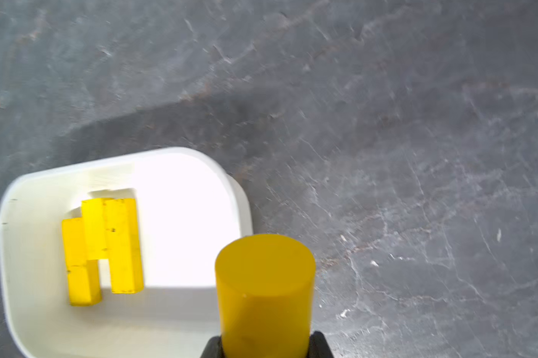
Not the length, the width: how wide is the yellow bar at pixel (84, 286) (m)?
0.032 m wide.
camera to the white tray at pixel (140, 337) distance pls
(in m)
0.254 m.
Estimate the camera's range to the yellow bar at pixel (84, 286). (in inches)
11.0 in from the camera.
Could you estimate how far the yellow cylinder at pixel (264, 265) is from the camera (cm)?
7.3 cm or so.
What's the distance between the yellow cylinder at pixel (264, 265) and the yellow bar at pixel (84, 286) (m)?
0.288 m or so.
